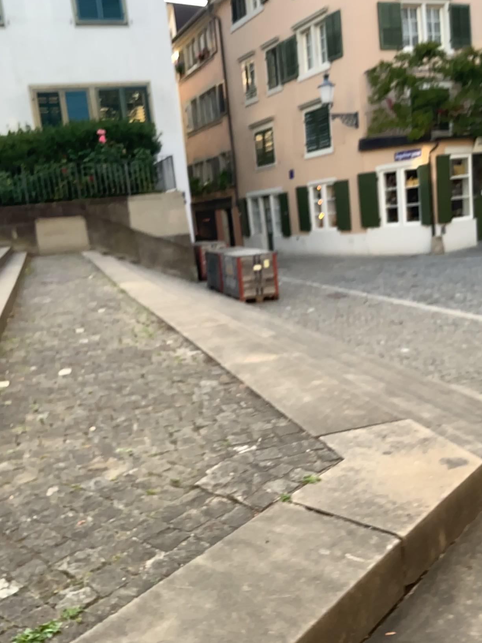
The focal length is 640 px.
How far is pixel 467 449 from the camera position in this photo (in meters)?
1.87

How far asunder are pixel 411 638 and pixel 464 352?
3.69 meters

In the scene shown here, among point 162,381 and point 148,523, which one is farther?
point 162,381

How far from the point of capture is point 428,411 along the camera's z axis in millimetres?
2443

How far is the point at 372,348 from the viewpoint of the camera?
4.56 meters

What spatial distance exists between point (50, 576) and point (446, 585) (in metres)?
0.90

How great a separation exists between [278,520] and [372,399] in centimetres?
90

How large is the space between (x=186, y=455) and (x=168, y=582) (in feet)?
2.15

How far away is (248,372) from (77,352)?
116 cm

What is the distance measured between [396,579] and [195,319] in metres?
2.76

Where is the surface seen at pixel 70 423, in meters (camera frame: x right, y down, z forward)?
(-0.64, 0.38, 2.38)

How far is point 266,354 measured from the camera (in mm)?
3049

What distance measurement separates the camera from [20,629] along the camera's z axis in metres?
1.25

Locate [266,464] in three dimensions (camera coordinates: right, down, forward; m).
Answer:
(0.07, 0.42, 1.86)

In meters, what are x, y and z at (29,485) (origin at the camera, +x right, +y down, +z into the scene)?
(-0.63, 0.49, 1.89)

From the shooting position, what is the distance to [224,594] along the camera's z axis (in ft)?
4.20

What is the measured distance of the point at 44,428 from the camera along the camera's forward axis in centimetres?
234

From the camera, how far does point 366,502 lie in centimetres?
157

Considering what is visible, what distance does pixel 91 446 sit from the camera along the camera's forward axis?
84.1 inches
